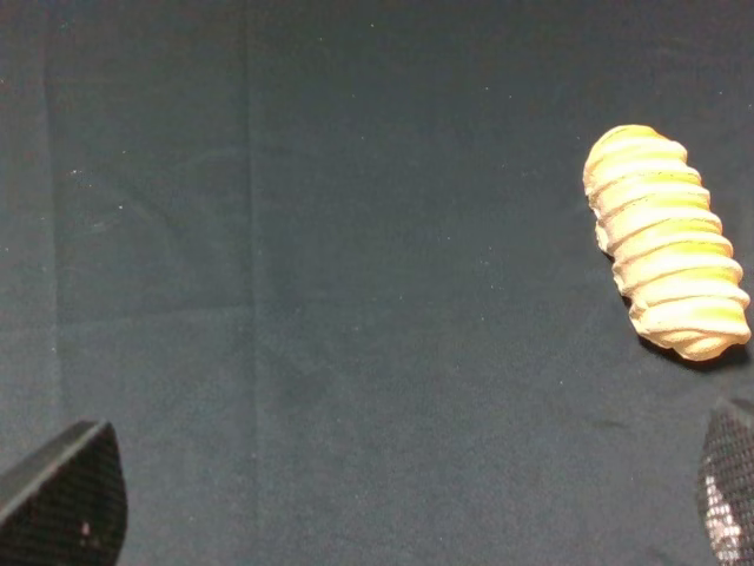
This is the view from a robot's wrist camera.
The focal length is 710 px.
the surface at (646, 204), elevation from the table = 37 millimeters
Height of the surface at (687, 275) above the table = 36 millimeters
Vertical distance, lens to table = 341 millimeters
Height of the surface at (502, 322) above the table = 0 millimeters
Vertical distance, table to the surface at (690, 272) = 37 millimeters
